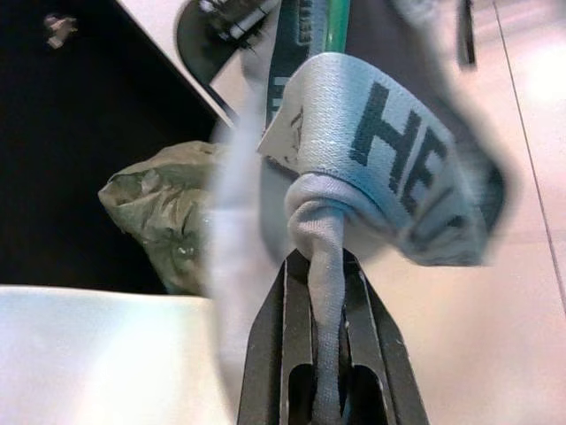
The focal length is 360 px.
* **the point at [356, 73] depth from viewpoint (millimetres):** 91
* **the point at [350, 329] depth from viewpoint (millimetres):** 74
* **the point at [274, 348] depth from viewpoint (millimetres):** 72
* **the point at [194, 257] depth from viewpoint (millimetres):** 940
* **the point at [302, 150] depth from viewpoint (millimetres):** 91
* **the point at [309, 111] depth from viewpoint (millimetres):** 93
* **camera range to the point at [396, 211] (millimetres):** 94
